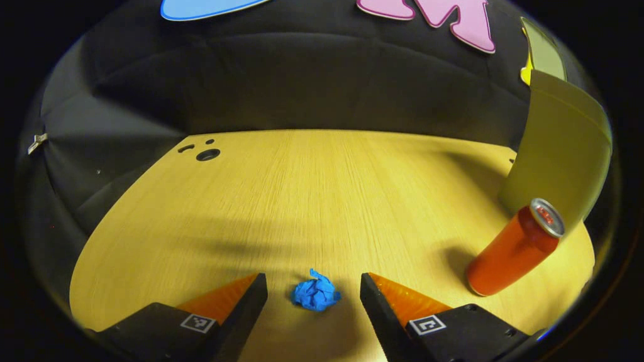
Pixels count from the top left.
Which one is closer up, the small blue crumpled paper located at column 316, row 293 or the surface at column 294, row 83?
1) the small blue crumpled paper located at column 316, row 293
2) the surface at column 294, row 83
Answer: 1
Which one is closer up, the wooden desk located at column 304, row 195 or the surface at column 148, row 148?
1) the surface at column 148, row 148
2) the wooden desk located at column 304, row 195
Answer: 2
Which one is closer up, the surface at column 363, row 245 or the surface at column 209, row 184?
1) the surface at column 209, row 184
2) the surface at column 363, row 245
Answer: 2
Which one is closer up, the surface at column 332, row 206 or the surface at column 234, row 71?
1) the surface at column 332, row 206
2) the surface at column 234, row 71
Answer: 1
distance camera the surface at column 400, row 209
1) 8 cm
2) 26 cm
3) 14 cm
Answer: 2
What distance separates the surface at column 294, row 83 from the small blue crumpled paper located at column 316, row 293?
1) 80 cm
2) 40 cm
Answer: 2
